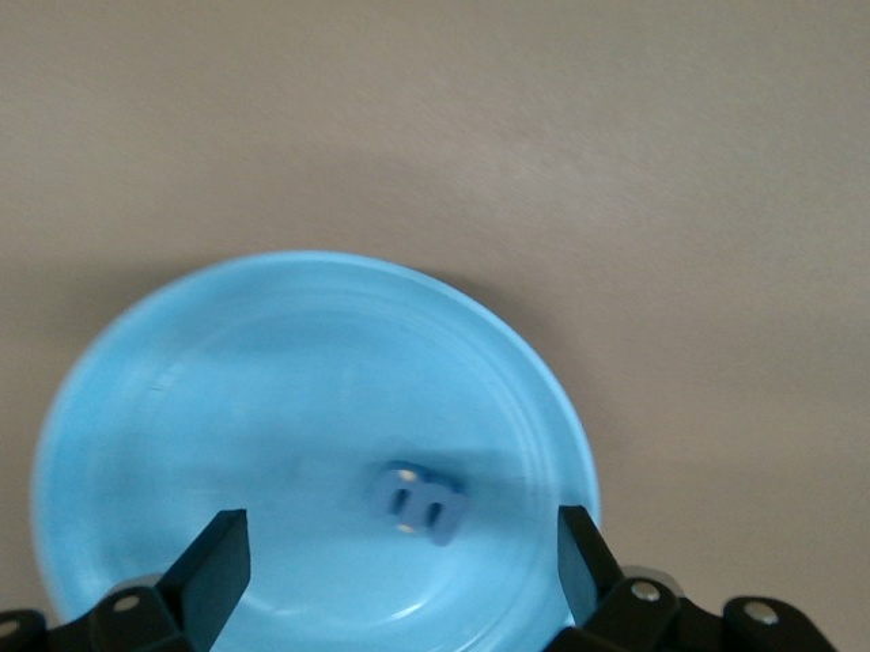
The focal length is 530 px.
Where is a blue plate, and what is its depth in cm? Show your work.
Pixel: (272, 352)
Edge pixels: (37, 452), (590, 452)
Apparent size = 590 - 37 = 553 px
Physical size ~ 18.9 cm
Depth = focal length * physical size / apparent size = 530 * 18.9 / 553 = 18.1 cm
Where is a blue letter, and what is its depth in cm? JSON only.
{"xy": [423, 500], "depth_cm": 19.6}
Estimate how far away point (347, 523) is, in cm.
20.5
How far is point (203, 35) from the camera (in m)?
0.18
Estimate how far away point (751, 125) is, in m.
0.19
